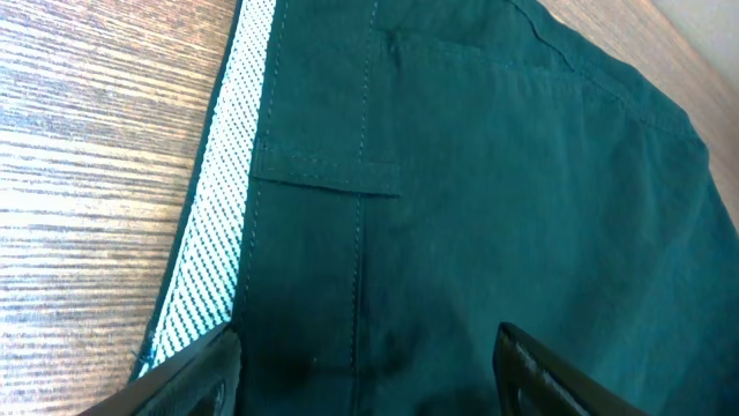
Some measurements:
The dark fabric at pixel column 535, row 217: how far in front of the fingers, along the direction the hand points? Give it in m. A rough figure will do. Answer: About 0.09 metres, forward only.
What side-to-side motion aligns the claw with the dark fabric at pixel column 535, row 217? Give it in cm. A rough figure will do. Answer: 8 centimetres right, roughly.
